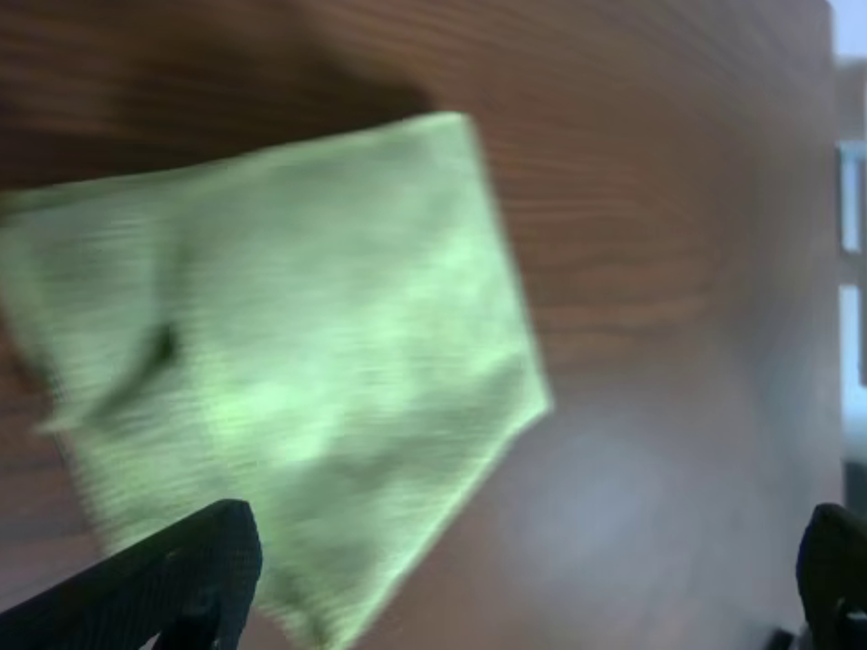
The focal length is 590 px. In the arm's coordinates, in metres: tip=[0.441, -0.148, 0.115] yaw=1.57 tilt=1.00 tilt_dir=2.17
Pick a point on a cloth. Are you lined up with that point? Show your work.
Cloth: pixel (266, 314)
Where the gripper would land if it went straight down: (237, 460)
Gap right in the image ≈ 0.004 m
Gap up in the image ≈ 0.038 m
Image right, in the arm's axes = (cos(yaw), sin(yaw)) = (cos(1.57), sin(1.57)) = (0.001, 1.000)
Image up, in the arm's axes = (-sin(yaw), cos(yaw)) = (-1.000, 0.001)
Move = gap right · image right + gap up · image up = 0.004 · (0.001, 1.000) + 0.038 · (-1.000, 0.001) = (-0.038, 0.004) m
New position = tip + move = (0.441, -0.148) + (-0.038, 0.004) = (0.403, -0.144) m
Length of the move = √((-0.038)² + 0.004²) = 0.038 m
Lined up (within 0.02 m)? 0.038 ≥ 0.02, so no
